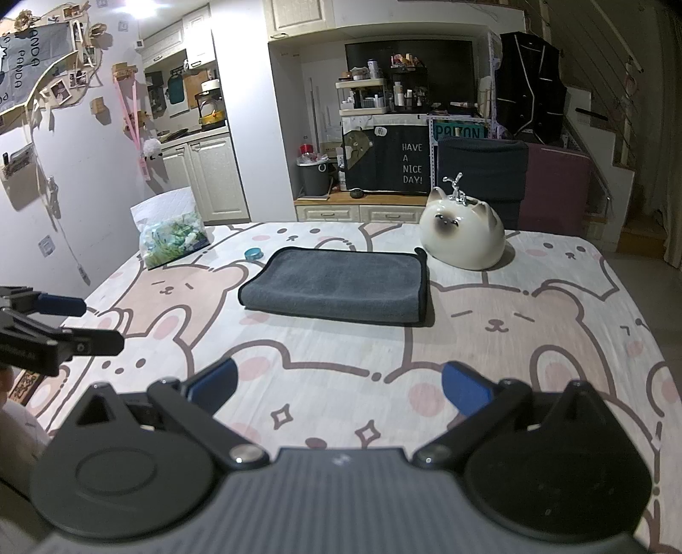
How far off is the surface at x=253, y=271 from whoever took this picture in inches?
Roughly 24.4 inches from the viewpoint.
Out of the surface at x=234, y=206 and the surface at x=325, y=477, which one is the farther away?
I'd go with the surface at x=234, y=206.
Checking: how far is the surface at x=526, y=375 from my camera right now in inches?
It's about 13.6 inches away.
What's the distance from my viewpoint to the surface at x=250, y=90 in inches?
74.3 inches from the camera.
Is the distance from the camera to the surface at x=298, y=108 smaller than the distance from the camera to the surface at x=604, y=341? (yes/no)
No.
